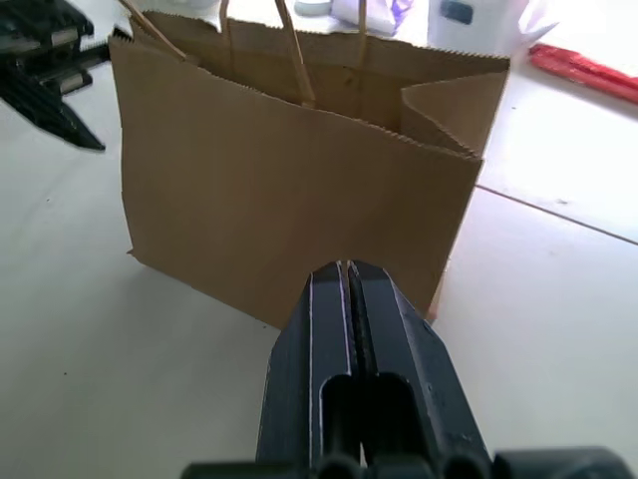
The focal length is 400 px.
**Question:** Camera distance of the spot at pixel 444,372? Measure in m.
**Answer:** 0.062 m

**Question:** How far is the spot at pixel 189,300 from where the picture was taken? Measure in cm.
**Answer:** 24.6 cm

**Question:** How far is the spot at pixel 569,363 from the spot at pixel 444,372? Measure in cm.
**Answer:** 21.4 cm

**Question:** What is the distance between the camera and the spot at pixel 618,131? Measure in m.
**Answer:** 0.371 m

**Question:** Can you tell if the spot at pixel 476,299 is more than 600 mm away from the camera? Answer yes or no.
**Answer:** no

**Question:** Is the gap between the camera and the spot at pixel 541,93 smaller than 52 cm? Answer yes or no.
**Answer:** yes

